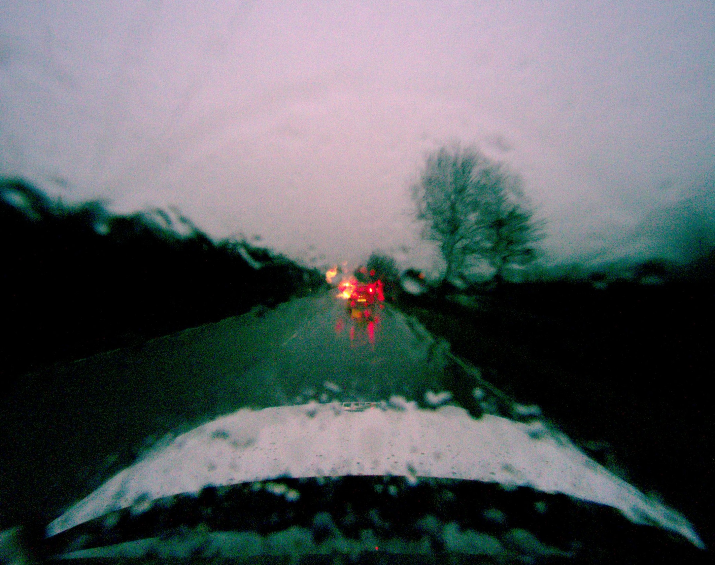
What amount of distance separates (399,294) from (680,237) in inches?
1367

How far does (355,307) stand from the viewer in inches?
736

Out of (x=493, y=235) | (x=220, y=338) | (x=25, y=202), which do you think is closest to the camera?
(x=220, y=338)

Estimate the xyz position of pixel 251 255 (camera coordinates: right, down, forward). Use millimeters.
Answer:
(-10988, -2732, 32767)

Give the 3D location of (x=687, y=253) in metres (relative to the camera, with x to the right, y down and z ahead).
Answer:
(6.20, -0.53, 6.08)

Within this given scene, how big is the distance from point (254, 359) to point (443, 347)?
4.24m

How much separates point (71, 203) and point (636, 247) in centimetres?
1828

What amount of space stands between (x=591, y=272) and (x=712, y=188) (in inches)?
194

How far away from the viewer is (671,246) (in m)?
6.10

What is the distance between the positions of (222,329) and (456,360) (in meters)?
8.01

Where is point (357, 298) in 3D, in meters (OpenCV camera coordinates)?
(-0.02, 0.92, 18.65)

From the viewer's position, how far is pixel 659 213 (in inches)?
240

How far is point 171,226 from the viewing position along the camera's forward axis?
1901cm

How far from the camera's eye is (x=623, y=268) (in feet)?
30.3

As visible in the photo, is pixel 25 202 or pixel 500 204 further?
pixel 500 204

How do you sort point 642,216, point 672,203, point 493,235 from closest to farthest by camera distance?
point 672,203, point 642,216, point 493,235

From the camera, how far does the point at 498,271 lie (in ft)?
59.7

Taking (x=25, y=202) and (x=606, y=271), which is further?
(x=25, y=202)

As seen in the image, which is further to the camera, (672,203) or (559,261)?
(559,261)

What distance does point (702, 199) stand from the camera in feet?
19.1

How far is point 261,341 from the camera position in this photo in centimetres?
875

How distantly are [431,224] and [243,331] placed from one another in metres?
16.0

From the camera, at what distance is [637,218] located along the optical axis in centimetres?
647
